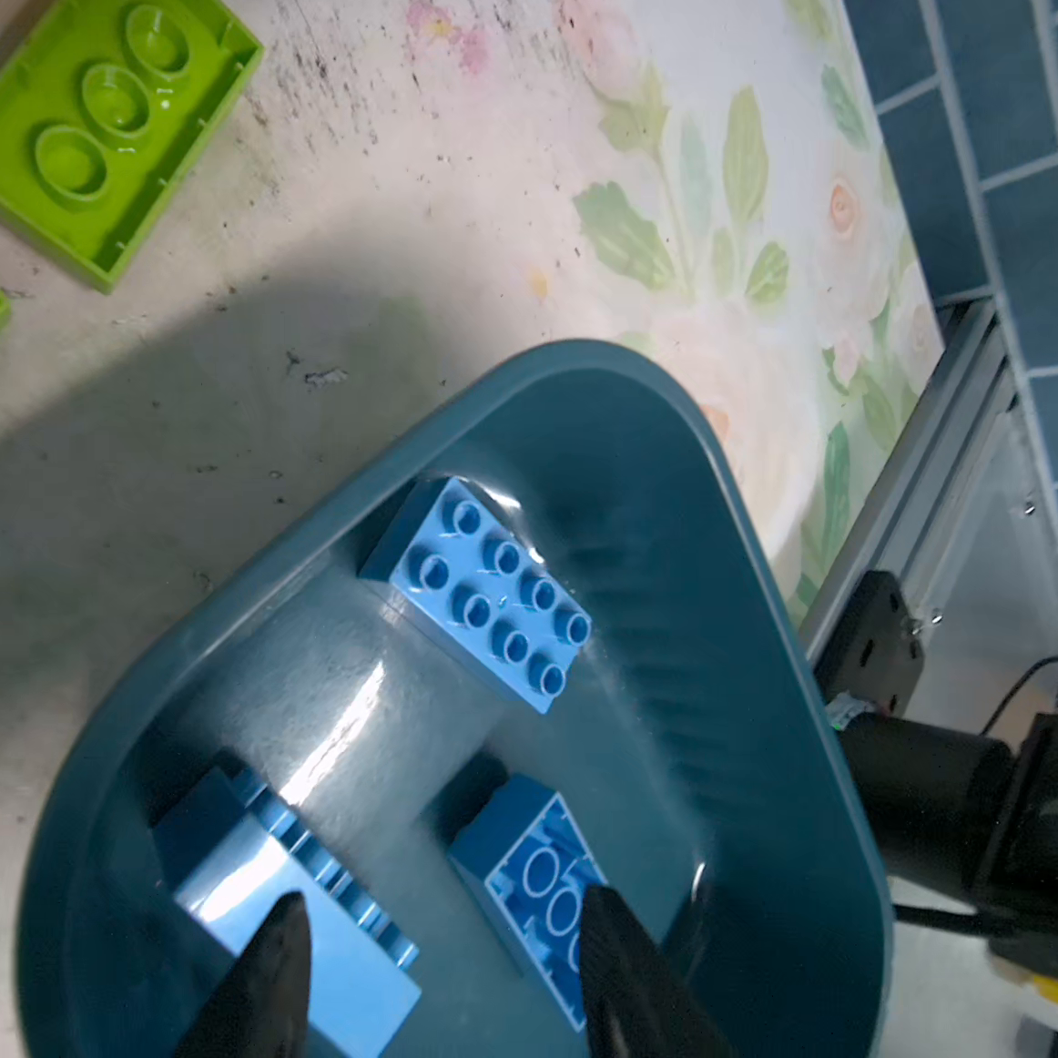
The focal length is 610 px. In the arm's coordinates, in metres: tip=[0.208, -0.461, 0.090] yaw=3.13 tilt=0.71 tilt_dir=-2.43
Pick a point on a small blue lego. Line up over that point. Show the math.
Small blue lego: pixel (493, 608)
Where the gripper would land: (291, 778)
Error right in the picture ~ 0.042 m
Error up in the picture ~ 0.037 m
Picture right, in the arm's axes = (cos(yaw), sin(yaw)) = (cos(3.13), sin(3.13)) = (-1.000, 0.012)
Picture up, in the arm's axes = (-sin(yaw), cos(yaw)) = (-0.012, -1.000)
Move = error right * picture right + error up * picture up = 0.042 * (-1.000, 0.012) + 0.037 * (-0.012, -1.000) = (-0.042, -0.036) m
Target = tip + move = (0.208, -0.461) + (-0.042, -0.036) = (0.166, -0.497) m
Distance to move = sqrt((-0.042)**2 + (-0.036)**2) = 0.055 m
Lined up before the move (within 0.02 m)? 0.055 >= 0.02, so no
